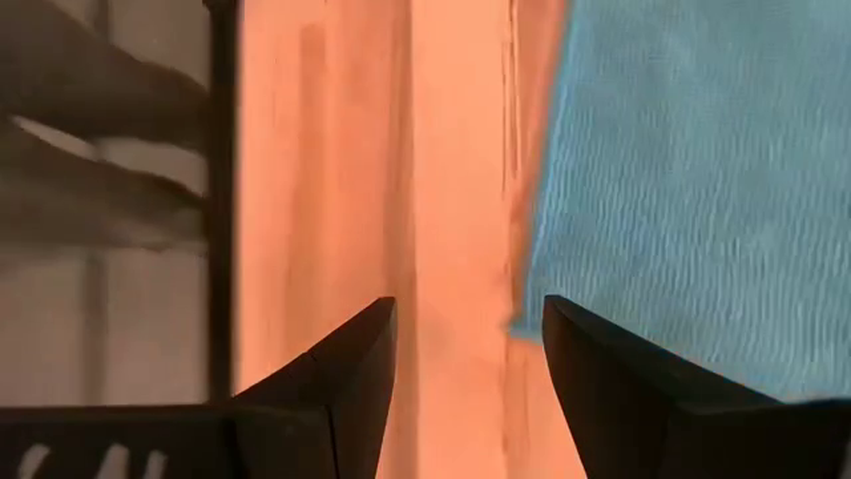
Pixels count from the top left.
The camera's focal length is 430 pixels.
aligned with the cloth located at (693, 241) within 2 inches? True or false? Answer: False
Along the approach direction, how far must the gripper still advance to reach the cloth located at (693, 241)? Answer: 34 millimeters
